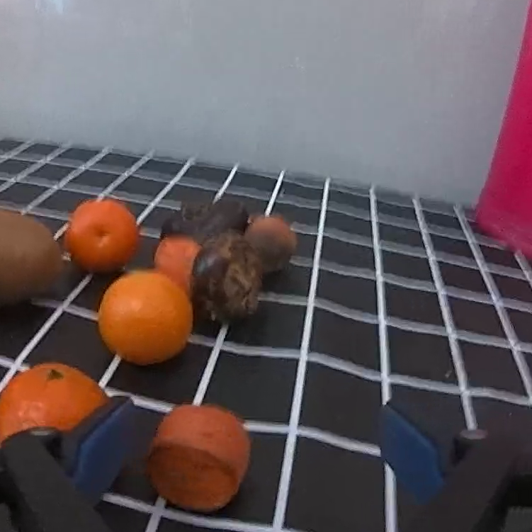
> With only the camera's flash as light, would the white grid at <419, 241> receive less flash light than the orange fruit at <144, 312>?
yes
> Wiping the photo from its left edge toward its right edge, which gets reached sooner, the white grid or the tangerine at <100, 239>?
the tangerine
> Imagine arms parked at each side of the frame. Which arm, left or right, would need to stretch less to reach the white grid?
right
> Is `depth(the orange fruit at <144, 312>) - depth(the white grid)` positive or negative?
negative
